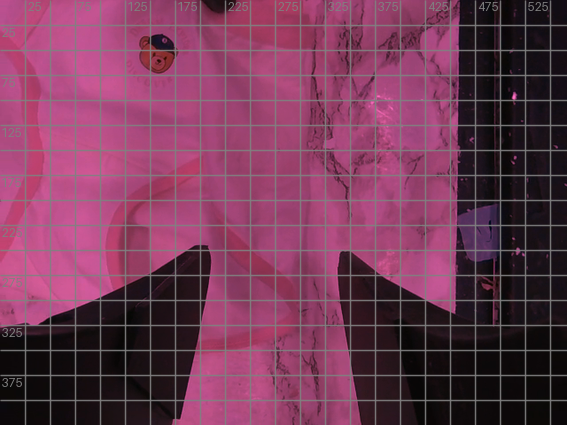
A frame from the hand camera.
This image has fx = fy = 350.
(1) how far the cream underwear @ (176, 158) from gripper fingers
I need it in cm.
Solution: About 9.3cm.
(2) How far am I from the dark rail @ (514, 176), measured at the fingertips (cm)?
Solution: About 15.1cm.
